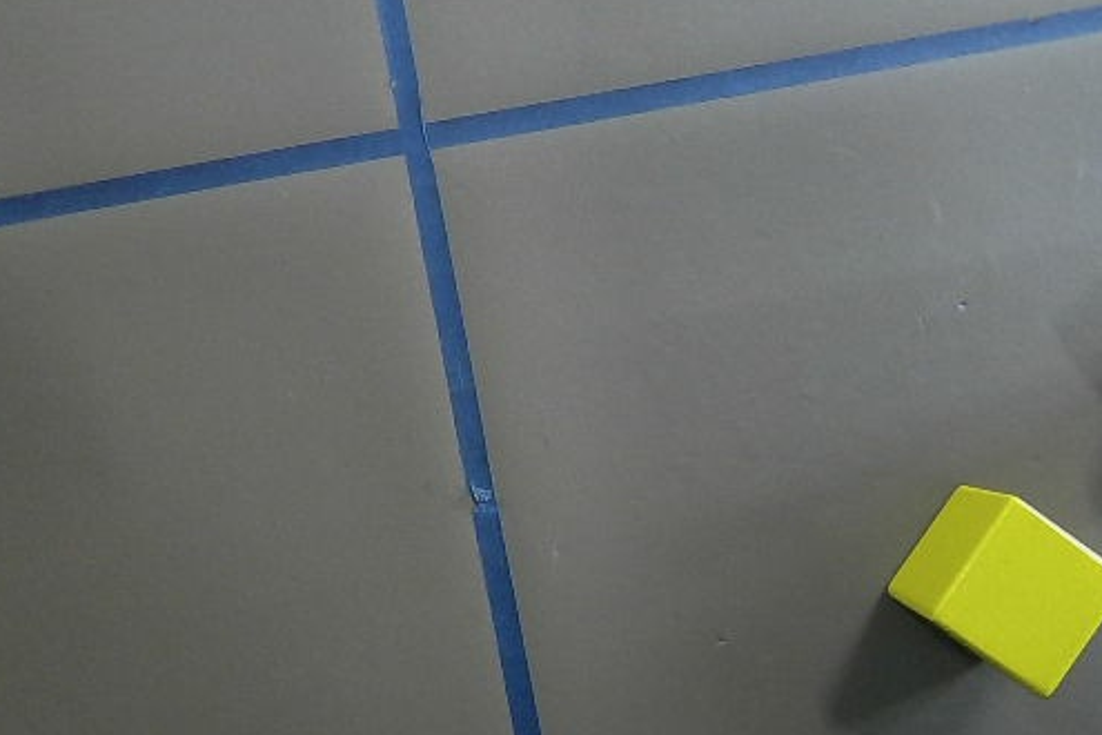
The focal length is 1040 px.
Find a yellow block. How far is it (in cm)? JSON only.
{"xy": [996, 575], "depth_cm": 34.0}
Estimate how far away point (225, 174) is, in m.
0.38
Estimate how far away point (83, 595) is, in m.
0.38
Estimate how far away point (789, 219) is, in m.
0.39
